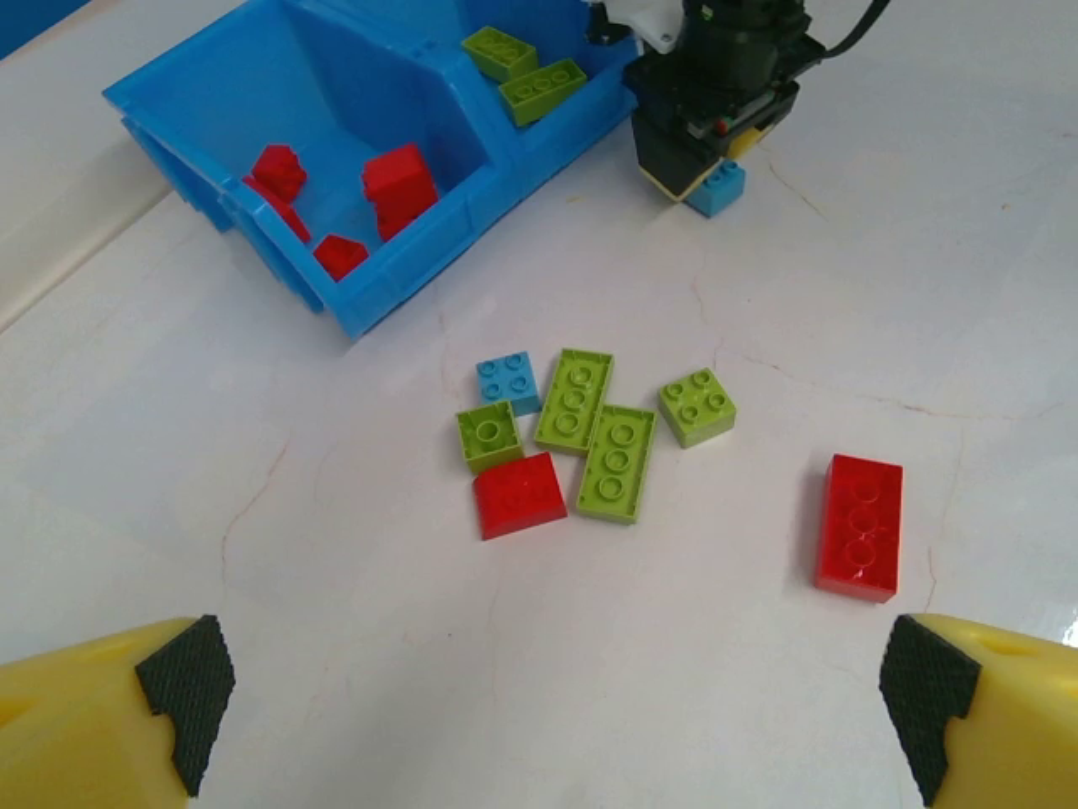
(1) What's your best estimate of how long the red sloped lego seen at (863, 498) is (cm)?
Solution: Roughly 6.6 centimetres
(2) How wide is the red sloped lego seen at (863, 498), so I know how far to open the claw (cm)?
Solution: Roughly 3.3 centimetres
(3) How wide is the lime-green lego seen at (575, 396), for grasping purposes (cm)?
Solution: Roughly 3.1 centimetres
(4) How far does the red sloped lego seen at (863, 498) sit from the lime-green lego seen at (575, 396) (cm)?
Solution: Roughly 15.8 centimetres
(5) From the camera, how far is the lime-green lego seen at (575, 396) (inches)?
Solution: Roughly 15.1 inches
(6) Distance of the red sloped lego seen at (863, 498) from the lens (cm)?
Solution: Roughly 31.5 centimetres
